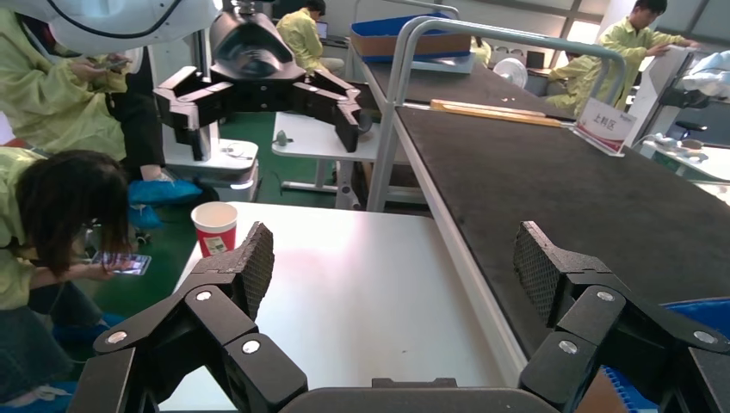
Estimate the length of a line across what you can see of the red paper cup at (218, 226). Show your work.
Real size: about 8.0 cm
Edge pixels: (197, 233), (236, 221)
Apparent size = sqrt((236 - 197)^2 + (233 - 221)^2) = 41 px
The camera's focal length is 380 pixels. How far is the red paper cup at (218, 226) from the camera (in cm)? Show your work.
Distance = focal length * real size / apparent size = 380 * 8.0 / 41 = 74.1 cm
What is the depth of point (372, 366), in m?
0.65
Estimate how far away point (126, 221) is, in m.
1.23
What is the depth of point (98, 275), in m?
1.34
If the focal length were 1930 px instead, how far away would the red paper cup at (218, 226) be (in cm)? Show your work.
Distance = focal length * real size / apparent size = 1930 * 8.0 / 41 = 376.6 cm
